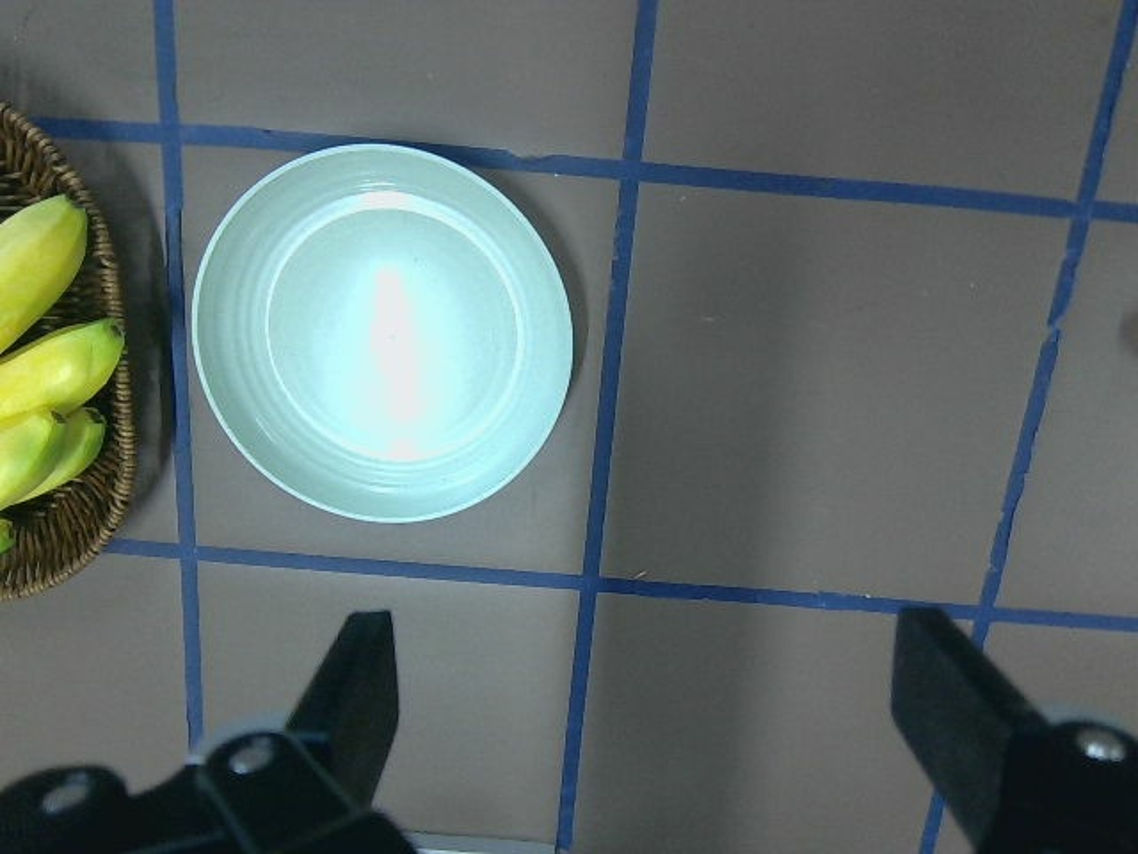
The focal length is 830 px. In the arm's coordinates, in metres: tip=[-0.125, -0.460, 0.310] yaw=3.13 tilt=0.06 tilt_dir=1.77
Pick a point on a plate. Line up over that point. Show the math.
Plate: at (381, 321)
Going straight down, the gripper lands at: (609, 348)
Gap right in the picture ≈ -0.122 m
Gap up in the picture ≈ 0.018 m
Picture right, in the arm's axes = (cos(yaw), sin(yaw)) = (cos(3.13), sin(3.13)) = (-1.000, 0.012)
Picture up, in the arm's axes = (-sin(yaw), cos(yaw)) = (-0.012, -1.000)
Move = gap right * picture right + gap up * picture up = -0.122 * (-1.000, 0.012) + 0.018 * (-0.012, -1.000) = (0.122, -0.019) m
Goal = tip + move = (-0.125, -0.460) + (0.122, -0.019) = (-0.003, -0.479) m
Length of the move = sqrt(0.122^2 + (-0.019)^2) = 0.123 m
Lined up before the move (within 0.02 m)? 0.123 >= 0.02, so no
